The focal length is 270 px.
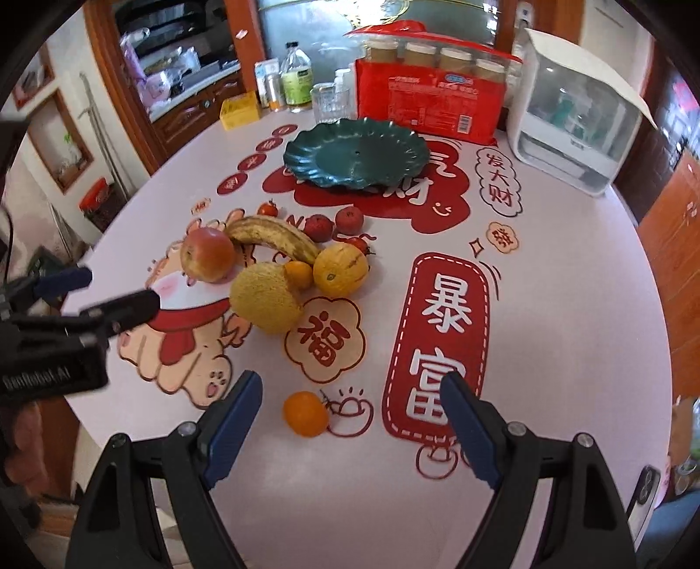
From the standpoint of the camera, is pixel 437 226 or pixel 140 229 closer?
pixel 437 226

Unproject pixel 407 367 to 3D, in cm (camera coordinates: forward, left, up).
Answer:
(24.2, -5.3, -6.1)

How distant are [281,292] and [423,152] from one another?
33.3cm

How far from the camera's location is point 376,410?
22.4cm

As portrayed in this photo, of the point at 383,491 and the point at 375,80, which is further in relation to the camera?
the point at 375,80

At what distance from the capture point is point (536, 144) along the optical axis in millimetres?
356

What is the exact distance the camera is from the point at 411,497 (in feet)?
0.604

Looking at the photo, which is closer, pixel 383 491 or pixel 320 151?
pixel 383 491

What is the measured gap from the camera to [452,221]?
327 millimetres

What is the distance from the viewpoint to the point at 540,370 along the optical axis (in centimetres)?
22.7

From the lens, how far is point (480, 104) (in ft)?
1.151

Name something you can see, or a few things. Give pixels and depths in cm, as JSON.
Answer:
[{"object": "small round orange tangerine", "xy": [305, 414], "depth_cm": 19.9}, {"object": "tablecloth", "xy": [569, 307], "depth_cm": 25.9}]

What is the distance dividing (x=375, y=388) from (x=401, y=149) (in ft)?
1.256

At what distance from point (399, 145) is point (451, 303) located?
0.309 metres

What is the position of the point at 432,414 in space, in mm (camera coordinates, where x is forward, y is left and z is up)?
(219, -74, -102)

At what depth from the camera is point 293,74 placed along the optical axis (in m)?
0.441

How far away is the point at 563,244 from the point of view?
30.6cm

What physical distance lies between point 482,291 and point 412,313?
8.9cm
